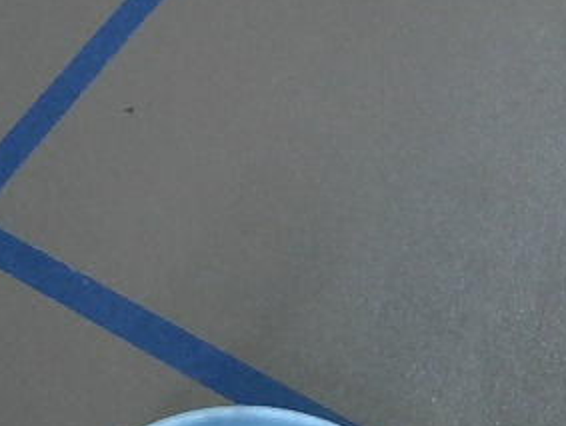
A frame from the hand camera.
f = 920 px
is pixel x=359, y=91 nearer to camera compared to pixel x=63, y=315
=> no
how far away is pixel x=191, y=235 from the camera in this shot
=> 24.4 centimetres
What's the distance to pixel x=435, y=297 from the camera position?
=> 24.1 centimetres
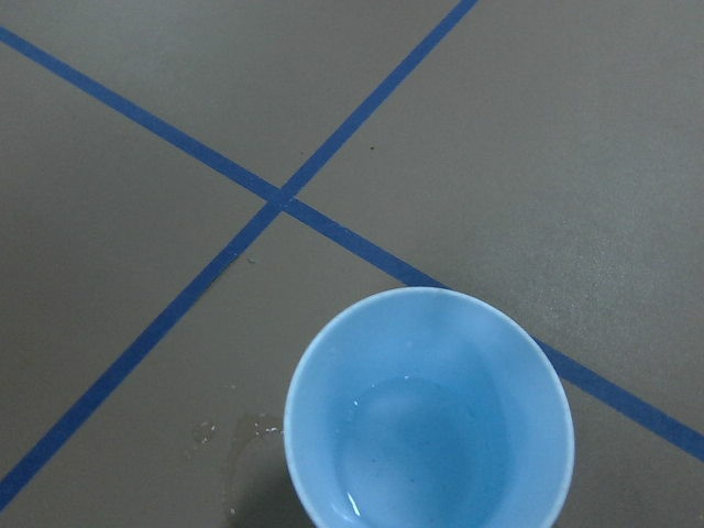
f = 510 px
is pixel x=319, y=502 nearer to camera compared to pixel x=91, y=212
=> yes
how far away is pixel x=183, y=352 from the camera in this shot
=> 23.6 centimetres
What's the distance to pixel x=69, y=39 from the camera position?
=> 34.4 centimetres
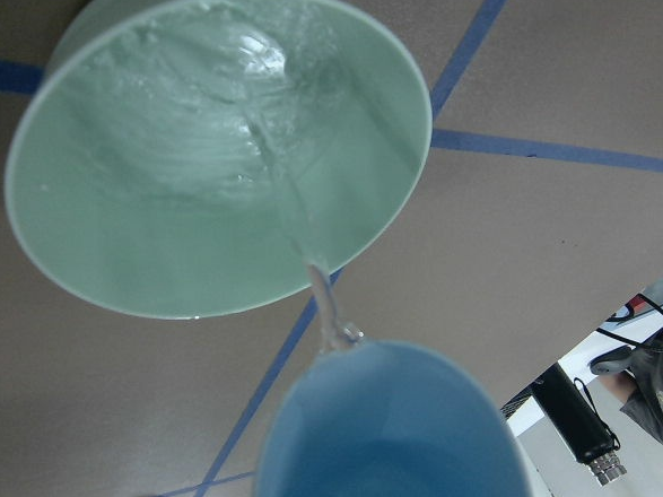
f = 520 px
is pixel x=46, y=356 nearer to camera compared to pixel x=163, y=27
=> no
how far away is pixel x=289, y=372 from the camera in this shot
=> 35.4 centimetres
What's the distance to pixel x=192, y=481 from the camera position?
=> 44.4 centimetres
